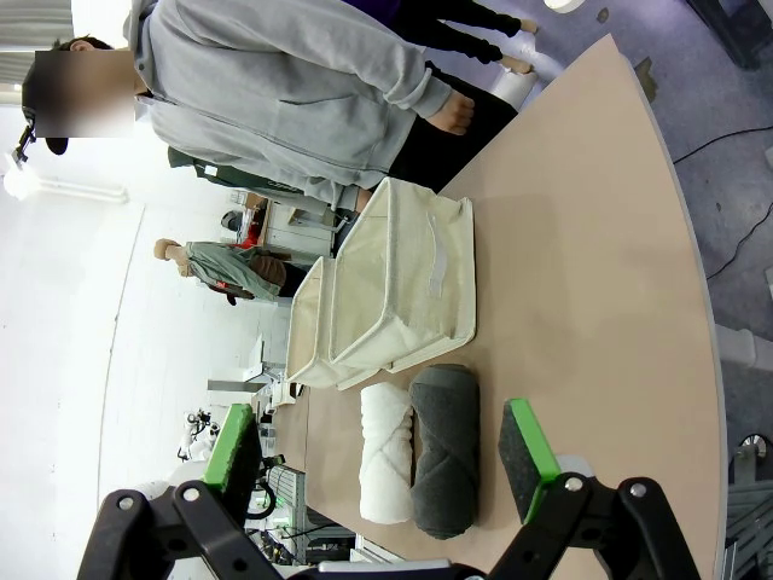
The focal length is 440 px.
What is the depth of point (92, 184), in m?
5.20
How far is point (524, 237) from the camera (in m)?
0.50
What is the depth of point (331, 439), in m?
1.05
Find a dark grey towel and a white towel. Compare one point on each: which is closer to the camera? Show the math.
Dark grey towel: pixel (443, 392), depth ≈ 50.9 cm
White towel: pixel (388, 452), depth ≈ 61.9 cm
Comparison: 50.9 < 61.9
Closer: dark grey towel
